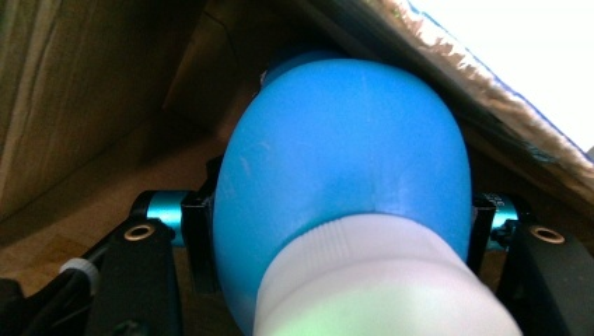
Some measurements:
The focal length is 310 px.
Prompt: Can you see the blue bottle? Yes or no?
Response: Yes.

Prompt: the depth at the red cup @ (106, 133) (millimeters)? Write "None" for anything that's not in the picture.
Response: None

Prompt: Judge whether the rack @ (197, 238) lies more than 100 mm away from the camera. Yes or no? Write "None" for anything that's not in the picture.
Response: None

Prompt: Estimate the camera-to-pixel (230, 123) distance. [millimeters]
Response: 213 mm.

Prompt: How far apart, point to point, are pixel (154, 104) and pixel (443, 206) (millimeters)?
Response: 169 mm.

